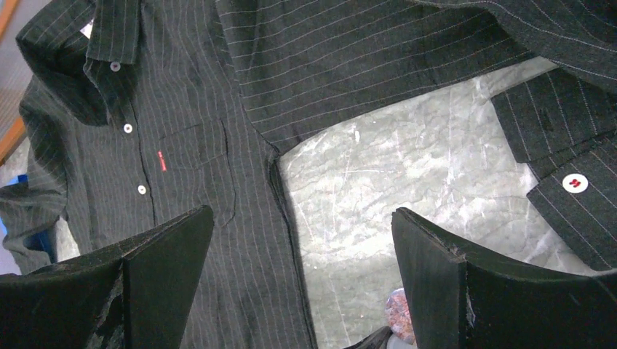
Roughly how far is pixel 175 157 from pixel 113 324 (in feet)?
1.033

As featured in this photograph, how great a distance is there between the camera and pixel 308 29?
262mm

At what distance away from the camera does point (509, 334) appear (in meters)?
0.062

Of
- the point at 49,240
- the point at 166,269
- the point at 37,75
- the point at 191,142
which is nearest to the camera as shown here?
the point at 166,269

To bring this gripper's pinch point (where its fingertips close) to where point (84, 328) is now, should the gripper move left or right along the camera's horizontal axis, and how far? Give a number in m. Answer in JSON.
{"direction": "left", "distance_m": 0.044}

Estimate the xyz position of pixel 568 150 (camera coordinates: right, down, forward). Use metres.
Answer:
(0.150, -0.014, 0.184)

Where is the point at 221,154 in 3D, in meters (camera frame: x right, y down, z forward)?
(-0.095, -0.019, 0.325)

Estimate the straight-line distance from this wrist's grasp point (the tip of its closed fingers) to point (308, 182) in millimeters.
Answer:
133

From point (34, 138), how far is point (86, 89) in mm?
138

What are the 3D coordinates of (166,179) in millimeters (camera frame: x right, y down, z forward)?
(-178, 7, 380)

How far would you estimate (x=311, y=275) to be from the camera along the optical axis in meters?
0.290

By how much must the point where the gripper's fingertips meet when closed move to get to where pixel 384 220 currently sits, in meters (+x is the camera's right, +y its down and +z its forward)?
(0.061, 0.019, 0.100)

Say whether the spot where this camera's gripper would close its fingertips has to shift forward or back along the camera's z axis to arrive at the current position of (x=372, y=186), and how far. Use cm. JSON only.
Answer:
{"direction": "forward", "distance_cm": 10.2}

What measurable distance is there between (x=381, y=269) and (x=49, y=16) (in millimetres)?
467

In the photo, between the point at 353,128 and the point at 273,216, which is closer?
the point at 353,128

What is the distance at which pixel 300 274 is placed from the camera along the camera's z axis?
0.297 meters

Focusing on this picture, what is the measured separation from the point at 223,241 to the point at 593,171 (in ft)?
1.014

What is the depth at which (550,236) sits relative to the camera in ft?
0.638

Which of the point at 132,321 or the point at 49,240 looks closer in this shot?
the point at 132,321

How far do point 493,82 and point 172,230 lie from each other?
204mm

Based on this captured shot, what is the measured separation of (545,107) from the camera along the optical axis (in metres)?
0.186

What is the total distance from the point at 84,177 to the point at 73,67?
161 mm

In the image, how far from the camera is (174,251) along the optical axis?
10.9 cm

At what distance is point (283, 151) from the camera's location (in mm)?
283

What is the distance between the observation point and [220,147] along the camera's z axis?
0.325 metres

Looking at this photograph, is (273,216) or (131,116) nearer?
(273,216)

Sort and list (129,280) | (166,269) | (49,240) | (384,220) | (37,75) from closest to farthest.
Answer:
1. (129,280)
2. (166,269)
3. (384,220)
4. (37,75)
5. (49,240)
